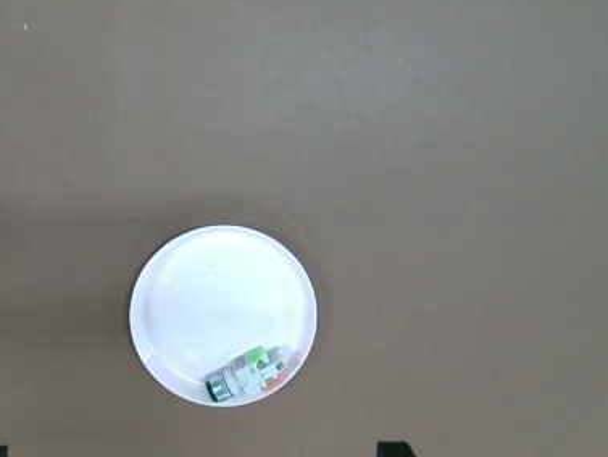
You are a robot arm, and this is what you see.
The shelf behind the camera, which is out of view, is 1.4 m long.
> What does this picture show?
It shows a round white plate with a small labelled vial-like item on it, resting on a brownish-grey surface.
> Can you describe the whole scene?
A round white plate sits on a plain brownish-grey surface, left of centre and towards the bottom of the view. A small vial-like item with a white and green label lies on it near the lower edge. The rest of the surface is mostly empty, with small dark shapes at the bottom edge of the picture.
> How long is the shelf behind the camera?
1.4 m
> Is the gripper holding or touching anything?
No, nothing that can be seen.
> Need depth of the spot at pixel x=423, y=113 from the camera.
0.625 meters.
> how far between the spot at pixel x=197, y=346 and the spot at pixel x=34, y=341
0.165 meters.
> In three-dimensional space, how far apart are the spot at pixel x=423, y=113 and the spot located at x=216, y=293?
0.269 meters.
> what depth is the spot located at x=216, y=293 at
0.622 meters.
